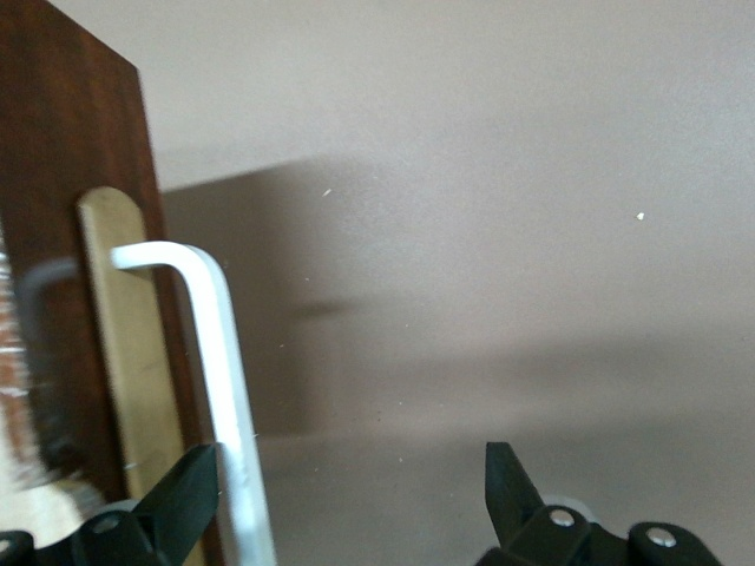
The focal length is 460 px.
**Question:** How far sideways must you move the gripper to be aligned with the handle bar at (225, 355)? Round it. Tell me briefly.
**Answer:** Laterally, the handle bar at (225, 355) lies away from the gripper tips by 4 cm left.

